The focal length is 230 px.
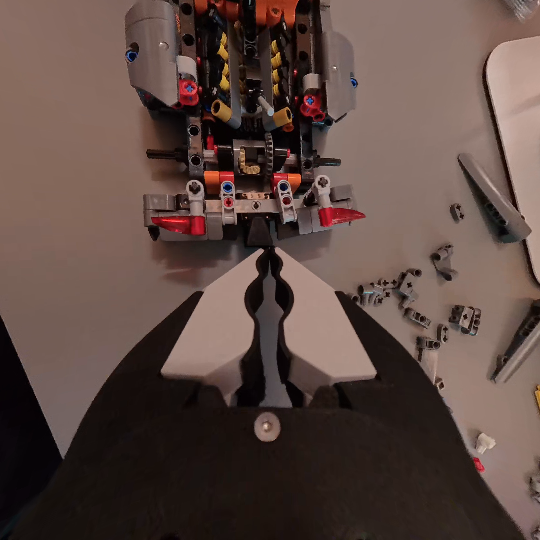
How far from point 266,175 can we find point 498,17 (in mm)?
267

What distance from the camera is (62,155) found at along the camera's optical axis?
134 millimetres

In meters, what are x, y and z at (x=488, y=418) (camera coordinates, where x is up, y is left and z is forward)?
(-0.130, -0.191, 0.198)

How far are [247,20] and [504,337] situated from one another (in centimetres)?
30.4

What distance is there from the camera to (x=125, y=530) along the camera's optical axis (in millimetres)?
37

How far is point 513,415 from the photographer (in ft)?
0.669

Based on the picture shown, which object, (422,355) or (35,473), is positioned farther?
(422,355)

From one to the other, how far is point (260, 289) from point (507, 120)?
10.56 inches

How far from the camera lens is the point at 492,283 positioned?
0.199m

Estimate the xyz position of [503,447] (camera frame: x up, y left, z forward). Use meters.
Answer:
(-0.157, -0.207, 0.201)

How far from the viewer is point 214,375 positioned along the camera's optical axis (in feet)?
0.209

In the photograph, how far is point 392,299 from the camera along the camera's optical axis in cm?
18.0

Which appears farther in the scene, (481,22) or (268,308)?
(481,22)

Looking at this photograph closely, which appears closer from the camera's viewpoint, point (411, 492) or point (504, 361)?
point (411, 492)

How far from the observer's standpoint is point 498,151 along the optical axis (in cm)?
20.0

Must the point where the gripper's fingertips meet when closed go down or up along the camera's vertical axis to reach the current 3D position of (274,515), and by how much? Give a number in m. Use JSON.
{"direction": "down", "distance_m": 0.056}

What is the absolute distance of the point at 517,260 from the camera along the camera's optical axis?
0.671ft

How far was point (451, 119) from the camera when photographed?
0.622 ft

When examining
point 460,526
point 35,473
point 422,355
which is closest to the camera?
point 460,526

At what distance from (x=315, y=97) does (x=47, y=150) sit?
0.518ft

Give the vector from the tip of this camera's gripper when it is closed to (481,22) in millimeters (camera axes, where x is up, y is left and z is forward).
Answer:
(198, -182, 43)

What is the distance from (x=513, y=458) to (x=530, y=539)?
78 mm

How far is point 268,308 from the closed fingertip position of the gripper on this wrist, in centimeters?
4.3

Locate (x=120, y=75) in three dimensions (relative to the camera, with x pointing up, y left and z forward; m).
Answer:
(0.120, 0.092, 0.140)

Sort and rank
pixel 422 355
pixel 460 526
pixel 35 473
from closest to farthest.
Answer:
pixel 460 526, pixel 35 473, pixel 422 355

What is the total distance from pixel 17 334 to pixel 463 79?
1.220 ft

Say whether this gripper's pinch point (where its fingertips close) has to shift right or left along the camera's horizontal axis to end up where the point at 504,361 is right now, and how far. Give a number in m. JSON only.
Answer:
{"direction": "right", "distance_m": 0.205}
